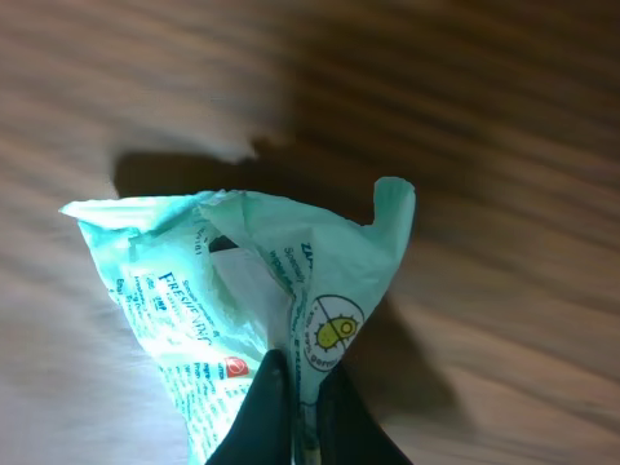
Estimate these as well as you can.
Prompt: From where the camera stands, is point (x=211, y=444) or point (x=226, y=257) closer?
Response: Point (x=226, y=257).

Prompt: What's farther from the viewpoint: point (x=175, y=397) or the mint-green packet located at (x=258, y=284)?
Response: Point (x=175, y=397).

Prompt: Say how far point (x=226, y=257) is from the mint-green packet located at (x=258, y=284).
Response: About 1.0 cm.

Prompt: How far into the scene is point (x=242, y=376), counting from the camera?
Response: About 10.2 cm.

Prompt: Please report the distance between the lens and point (x=540, y=71).
Response: About 10.0 cm.

Prompt: Q: distance between point (x=211, y=444) and point (x=242, y=376)?
Response: About 2.8 cm.

Prompt: Point (x=211, y=141) is less than 20 cm from camera, true? True or false?
Response: True.

